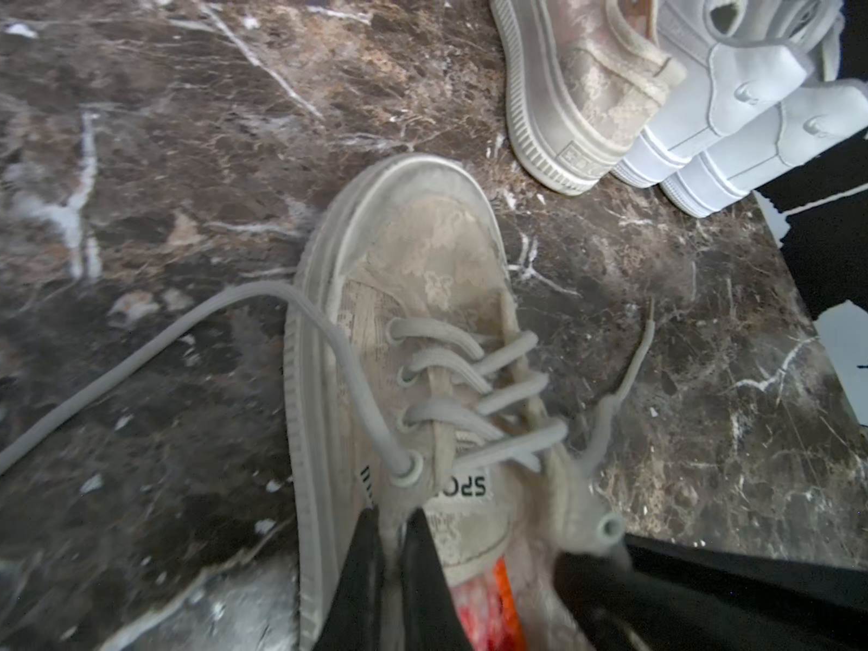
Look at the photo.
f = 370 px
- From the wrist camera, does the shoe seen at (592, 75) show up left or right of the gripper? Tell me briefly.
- Right!
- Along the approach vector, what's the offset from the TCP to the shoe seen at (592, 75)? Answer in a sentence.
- The shoe seen at (592, 75) is 7.6 inches ahead.
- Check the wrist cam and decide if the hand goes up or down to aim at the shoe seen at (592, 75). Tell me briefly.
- Up, in its own frame.
